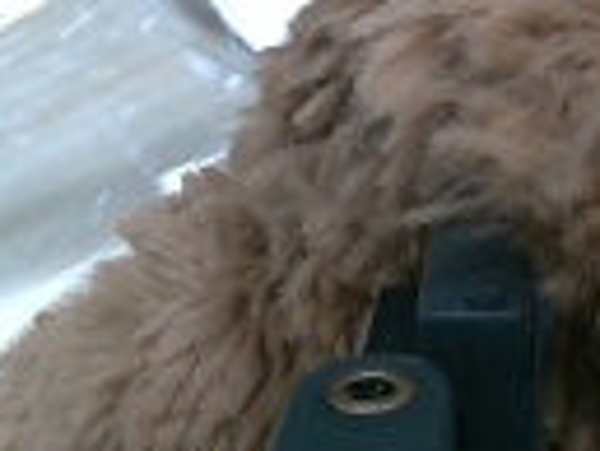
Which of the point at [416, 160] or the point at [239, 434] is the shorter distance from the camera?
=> the point at [416, 160]
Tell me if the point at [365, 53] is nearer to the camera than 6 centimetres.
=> no
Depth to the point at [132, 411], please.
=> about 11.7 centimetres
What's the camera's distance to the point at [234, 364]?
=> about 11.5 centimetres
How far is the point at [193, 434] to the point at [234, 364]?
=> about 0.8 centimetres
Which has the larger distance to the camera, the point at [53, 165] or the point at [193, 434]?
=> the point at [53, 165]
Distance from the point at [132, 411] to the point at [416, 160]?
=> about 4.5 centimetres
